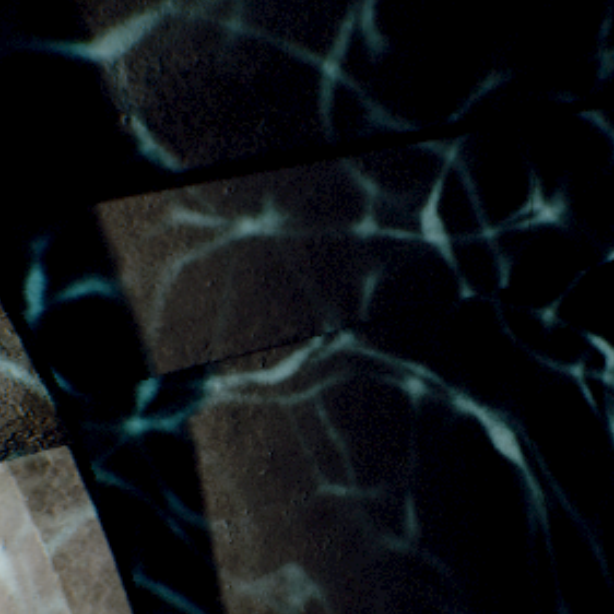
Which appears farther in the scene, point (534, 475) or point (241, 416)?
point (534, 475)

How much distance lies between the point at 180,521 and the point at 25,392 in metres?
1.02

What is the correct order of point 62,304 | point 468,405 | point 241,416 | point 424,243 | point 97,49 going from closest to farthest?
point 97,49, point 62,304, point 424,243, point 241,416, point 468,405

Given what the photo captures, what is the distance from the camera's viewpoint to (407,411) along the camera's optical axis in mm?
3665

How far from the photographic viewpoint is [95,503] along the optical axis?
126 inches

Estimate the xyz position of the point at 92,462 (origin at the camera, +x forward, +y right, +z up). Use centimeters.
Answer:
(339, -98, -76)

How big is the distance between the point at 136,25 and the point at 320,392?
1.78 metres

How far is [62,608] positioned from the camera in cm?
340

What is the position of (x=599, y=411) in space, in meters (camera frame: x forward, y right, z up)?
(3.86, 1.72, -0.62)

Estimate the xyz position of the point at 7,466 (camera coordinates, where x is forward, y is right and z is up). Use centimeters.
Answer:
(310, -124, -70)

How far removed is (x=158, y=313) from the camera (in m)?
3.07

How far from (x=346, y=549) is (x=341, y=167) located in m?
1.95

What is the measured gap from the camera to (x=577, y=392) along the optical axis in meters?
3.83

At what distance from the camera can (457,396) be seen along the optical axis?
371 cm

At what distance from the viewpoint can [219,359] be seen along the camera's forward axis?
3.26 m

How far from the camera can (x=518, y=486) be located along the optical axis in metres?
3.75

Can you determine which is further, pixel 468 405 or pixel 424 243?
pixel 468 405

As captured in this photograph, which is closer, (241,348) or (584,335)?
(241,348)

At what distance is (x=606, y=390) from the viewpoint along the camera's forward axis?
3866 millimetres

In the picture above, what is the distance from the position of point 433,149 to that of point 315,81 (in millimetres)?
550

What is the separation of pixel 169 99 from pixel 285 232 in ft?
2.10

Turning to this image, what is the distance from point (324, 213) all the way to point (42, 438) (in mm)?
1500

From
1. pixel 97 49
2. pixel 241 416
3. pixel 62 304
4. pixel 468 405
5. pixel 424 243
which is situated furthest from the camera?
pixel 468 405
